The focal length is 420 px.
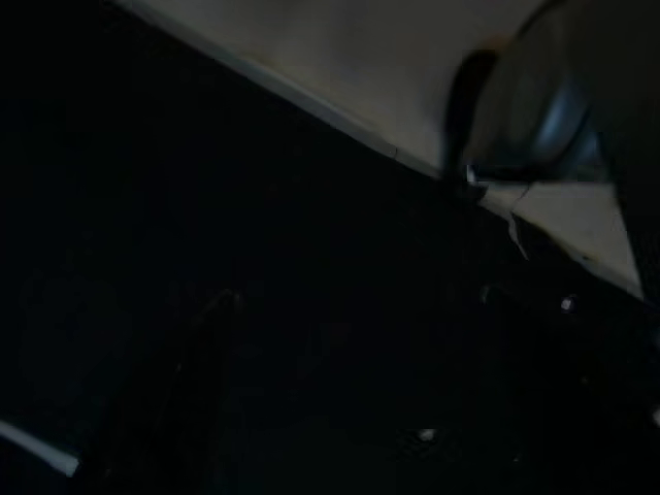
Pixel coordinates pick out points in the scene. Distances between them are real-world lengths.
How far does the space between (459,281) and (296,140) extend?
294mm

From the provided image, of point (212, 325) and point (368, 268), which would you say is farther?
point (368, 268)

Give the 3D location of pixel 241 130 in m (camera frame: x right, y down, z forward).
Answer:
(-0.123, -0.157, 0.556)

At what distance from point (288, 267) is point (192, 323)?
18.83 inches

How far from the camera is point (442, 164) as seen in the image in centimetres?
56.2

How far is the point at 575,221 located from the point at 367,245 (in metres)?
0.28

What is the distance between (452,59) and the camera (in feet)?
1.70

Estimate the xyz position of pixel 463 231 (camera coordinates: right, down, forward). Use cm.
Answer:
(17.6, -2.4, 57.8)

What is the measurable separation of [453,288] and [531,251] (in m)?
0.12

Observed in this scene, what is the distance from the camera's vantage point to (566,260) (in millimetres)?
579

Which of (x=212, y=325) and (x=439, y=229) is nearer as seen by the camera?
(x=212, y=325)

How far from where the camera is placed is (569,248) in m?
0.57

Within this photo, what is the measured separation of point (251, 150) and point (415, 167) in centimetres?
22.0

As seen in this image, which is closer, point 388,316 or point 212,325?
point 212,325

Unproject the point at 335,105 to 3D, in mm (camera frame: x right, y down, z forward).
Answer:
(1, -192, 563)

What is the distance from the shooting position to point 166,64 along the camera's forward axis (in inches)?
21.33

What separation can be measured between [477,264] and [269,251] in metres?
0.29

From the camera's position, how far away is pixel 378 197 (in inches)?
22.46

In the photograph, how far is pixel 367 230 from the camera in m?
0.57

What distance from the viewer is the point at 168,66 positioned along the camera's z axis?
1.778 ft

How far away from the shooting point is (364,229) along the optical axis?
574mm
